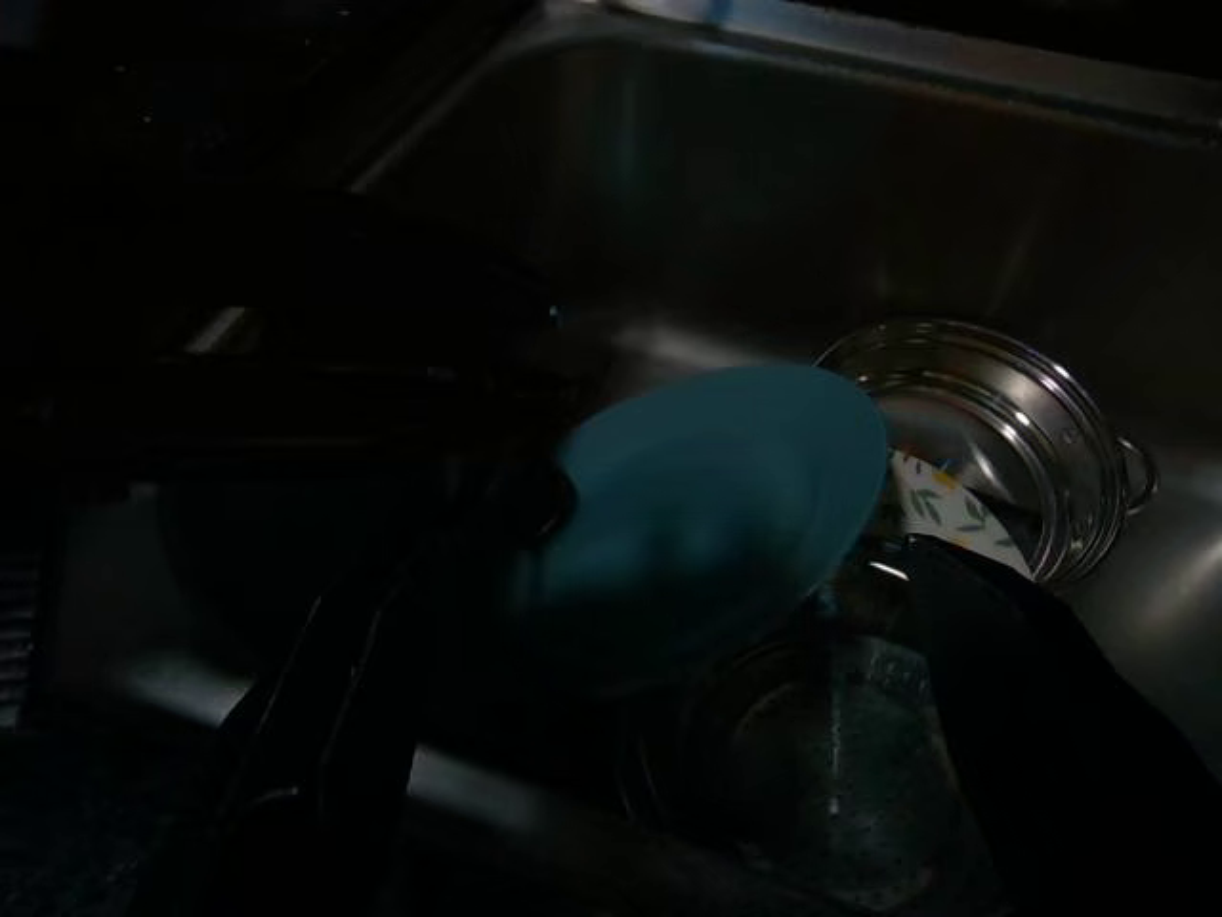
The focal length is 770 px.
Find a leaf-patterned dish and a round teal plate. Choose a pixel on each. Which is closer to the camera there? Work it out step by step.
Leaf-patterned dish: pixel (927, 501), depth ≈ 36.7 cm
Round teal plate: pixel (728, 486), depth ≈ 32.2 cm
Comparison: 32.2 < 36.7
Closer to the camera: round teal plate
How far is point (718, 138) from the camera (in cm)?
40.4
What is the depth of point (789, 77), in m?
0.377
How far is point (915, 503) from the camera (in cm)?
36.4
